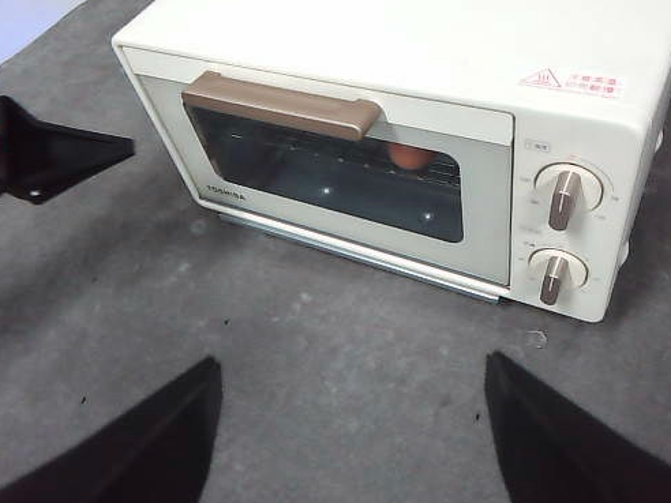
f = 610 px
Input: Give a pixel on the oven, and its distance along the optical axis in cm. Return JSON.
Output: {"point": [450, 12], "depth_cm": 38}
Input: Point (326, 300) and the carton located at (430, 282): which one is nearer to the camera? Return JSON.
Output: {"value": null}
